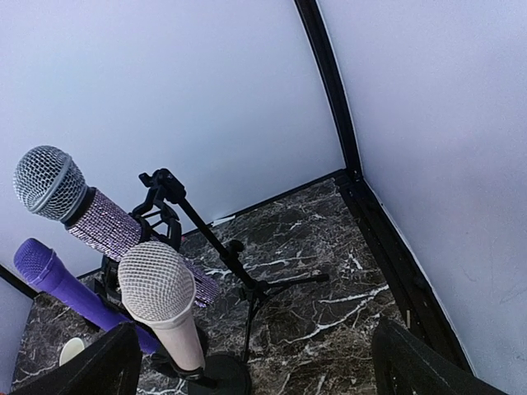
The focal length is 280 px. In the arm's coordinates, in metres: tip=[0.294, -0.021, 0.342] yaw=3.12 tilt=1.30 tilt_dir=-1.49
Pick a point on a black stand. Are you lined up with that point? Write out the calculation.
Black stand: at (226, 370)
Spot straight below the gripper: below the picture
Offset right in the picture ≈ -0.179 m
Offset up in the picture ≈ 0.072 m
Picture right, in the arm's axes = (cos(yaw), sin(yaw)) = (cos(3.12), sin(3.12)) = (-1.000, 0.022)
Picture up, in the arm's axes = (-sin(yaw), cos(yaw)) = (-0.022, -1.000)
Move = offset right × picture right + offset up × picture up = -0.179 × (-1.000, 0.022) + 0.072 × (-0.022, -1.000) = (0.177, -0.076) m
New position = tip + move = (0.294, -0.021) + (0.177, -0.076) = (0.471, -0.097) m
Length of the move = √(0.177² + (-0.076)²) = 0.193 m
Lined up (within 0.02 m)? 0.193 ≥ 0.02, so no
